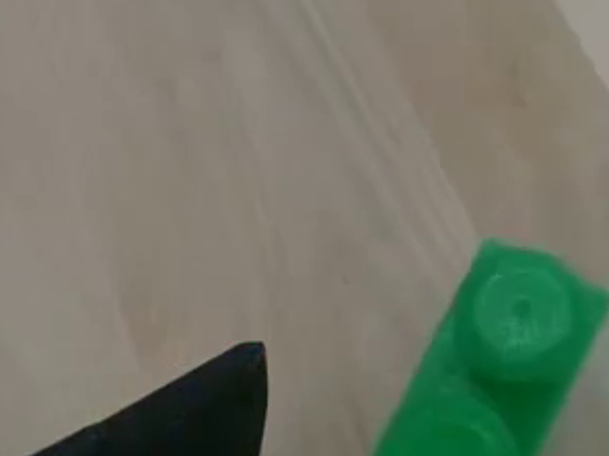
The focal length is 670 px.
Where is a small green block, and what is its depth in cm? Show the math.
Pixel: (486, 393)
Edges: (420, 361), (550, 427)
Size in the image = √((550 - 420)² + (427 - 361)²) = 146 px
Physical size ≈ 2.9 cm
Depth = focal length · physical size / size in the image = 670 · 2.9 / 146 = 13.3 cm
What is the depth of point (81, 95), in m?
0.19
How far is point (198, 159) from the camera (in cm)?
17.8
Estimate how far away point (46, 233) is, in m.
0.18
